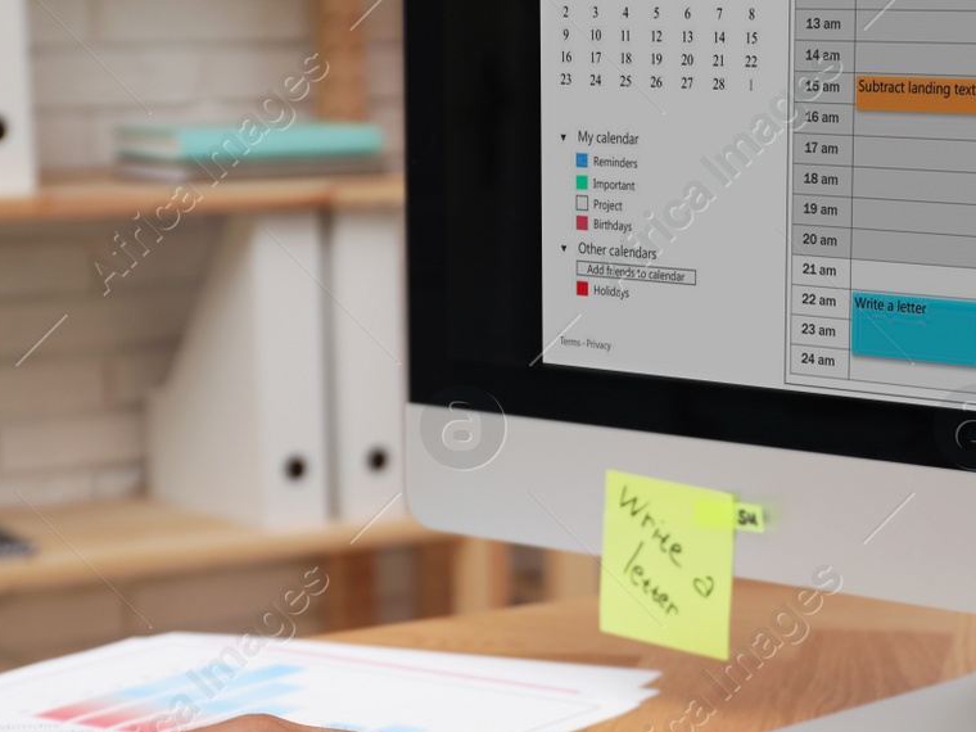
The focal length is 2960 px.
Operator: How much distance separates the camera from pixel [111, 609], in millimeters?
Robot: It's about 2346 millimeters away.
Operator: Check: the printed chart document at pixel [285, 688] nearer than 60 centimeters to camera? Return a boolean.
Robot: False
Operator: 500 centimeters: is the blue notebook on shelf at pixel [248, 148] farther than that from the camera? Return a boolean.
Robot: False
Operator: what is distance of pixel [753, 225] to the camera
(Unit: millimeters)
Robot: Estimated at 1231 millimeters.
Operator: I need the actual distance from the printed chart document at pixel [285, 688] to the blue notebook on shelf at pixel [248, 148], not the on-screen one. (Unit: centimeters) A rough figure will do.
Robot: That's roughly 96 centimeters.
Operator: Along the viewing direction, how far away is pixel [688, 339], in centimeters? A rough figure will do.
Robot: About 126 centimeters.
